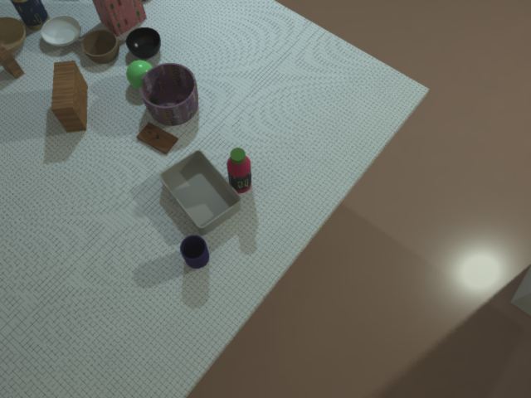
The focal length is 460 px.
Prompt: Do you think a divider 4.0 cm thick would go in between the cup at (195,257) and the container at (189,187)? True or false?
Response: false

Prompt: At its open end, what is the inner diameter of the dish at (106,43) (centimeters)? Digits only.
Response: 8.1

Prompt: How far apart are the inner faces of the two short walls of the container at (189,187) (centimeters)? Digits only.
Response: 15.5

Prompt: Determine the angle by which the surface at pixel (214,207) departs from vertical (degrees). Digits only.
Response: 90

